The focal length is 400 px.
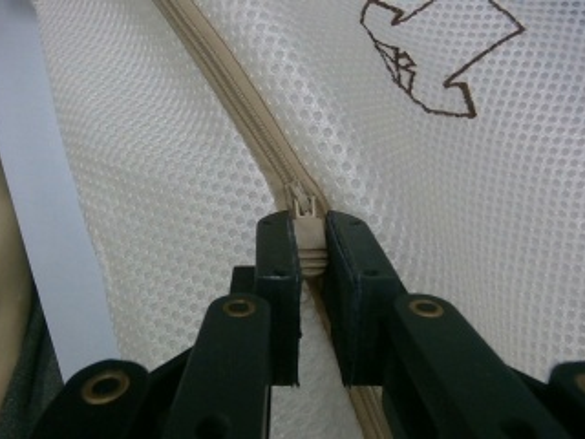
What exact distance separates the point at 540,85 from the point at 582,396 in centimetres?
14.1

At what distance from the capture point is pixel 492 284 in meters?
0.126

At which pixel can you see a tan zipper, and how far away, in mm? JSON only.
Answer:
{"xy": [240, 101], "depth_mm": 110}

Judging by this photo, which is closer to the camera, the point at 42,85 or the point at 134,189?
the point at 134,189

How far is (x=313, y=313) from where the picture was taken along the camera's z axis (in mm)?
97

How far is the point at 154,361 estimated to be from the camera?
105mm

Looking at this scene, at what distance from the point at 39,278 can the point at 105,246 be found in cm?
4.9

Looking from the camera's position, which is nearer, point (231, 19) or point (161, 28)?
point (231, 19)

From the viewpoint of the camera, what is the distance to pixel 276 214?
0.320 ft

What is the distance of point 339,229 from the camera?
91 mm

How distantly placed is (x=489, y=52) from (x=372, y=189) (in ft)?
0.338

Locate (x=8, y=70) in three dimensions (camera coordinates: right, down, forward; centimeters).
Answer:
(-13.4, -7.0, 17.8)

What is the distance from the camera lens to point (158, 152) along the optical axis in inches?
4.90

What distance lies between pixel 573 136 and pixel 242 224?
0.429 feet

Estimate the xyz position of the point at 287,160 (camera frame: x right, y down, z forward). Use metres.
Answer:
(-0.001, -0.015, 0.103)

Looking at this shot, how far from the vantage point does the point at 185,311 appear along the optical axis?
0.344ft

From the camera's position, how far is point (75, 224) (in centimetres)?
15.7

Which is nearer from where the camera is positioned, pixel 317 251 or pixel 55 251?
pixel 317 251
